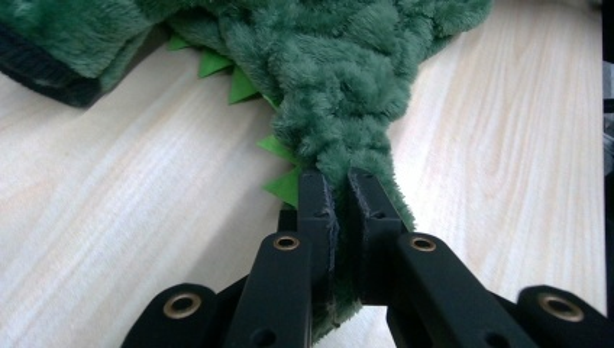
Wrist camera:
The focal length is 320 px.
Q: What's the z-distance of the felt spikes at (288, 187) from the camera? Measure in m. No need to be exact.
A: approximately 0.13 m
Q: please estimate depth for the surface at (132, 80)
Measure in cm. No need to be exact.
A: approximately 14 cm
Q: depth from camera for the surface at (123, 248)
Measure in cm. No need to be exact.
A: approximately 11 cm
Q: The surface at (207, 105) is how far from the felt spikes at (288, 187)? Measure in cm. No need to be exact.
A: approximately 6 cm
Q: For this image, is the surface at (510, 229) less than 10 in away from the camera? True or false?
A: true
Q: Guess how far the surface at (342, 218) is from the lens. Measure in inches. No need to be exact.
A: approximately 4 in
